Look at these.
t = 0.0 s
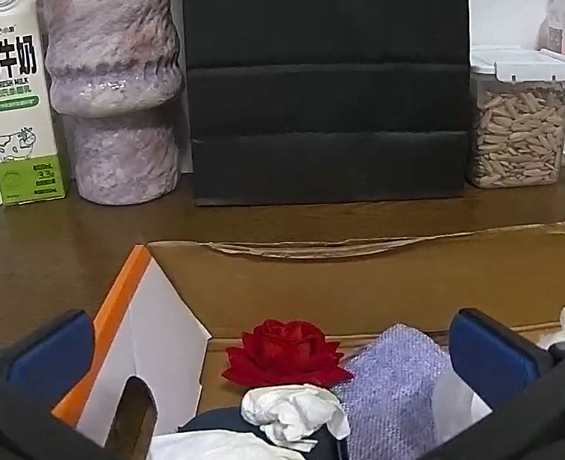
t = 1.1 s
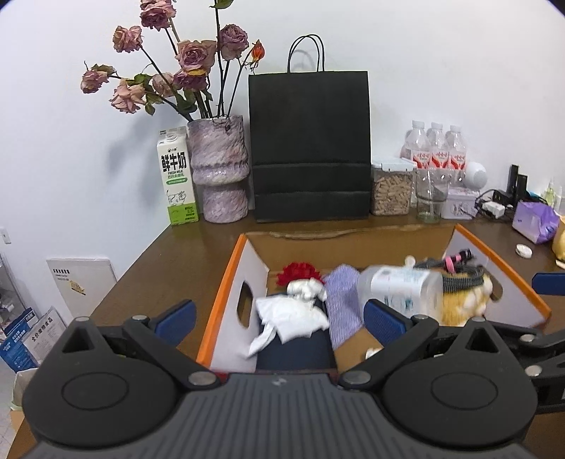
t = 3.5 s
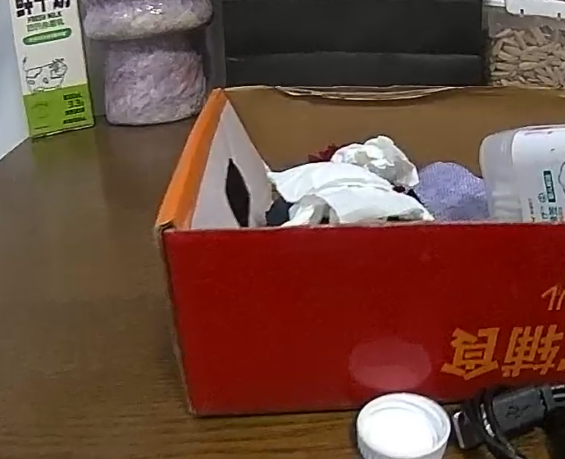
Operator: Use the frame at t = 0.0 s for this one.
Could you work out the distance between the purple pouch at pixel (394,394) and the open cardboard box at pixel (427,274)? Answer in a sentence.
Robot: As the crow flies, the purple pouch at pixel (394,394) to the open cardboard box at pixel (427,274) is 72 millimetres.
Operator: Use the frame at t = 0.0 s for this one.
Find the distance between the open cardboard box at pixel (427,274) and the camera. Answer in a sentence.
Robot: Seen from the camera, the open cardboard box at pixel (427,274) lies at a depth of 304 millimetres.
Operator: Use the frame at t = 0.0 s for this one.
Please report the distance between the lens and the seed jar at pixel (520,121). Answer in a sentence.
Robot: The seed jar at pixel (520,121) lies at roughly 495 millimetres from the camera.
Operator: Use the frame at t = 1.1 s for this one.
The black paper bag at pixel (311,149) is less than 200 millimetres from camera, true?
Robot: no
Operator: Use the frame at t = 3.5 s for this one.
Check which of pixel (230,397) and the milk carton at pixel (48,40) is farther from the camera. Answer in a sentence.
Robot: Ranking pixel (230,397) and the milk carton at pixel (48,40) by depth, the farther comes out as the milk carton at pixel (48,40).
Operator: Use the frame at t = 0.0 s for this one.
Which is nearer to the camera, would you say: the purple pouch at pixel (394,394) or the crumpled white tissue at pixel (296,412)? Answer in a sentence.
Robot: Between the purple pouch at pixel (394,394) and the crumpled white tissue at pixel (296,412), the one that comes first in depth is the crumpled white tissue.
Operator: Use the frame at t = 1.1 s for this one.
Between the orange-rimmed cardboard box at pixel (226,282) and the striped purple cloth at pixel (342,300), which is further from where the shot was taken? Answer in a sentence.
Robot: Between the striped purple cloth at pixel (342,300) and the orange-rimmed cardboard box at pixel (226,282), the more distant from the lens is the striped purple cloth.
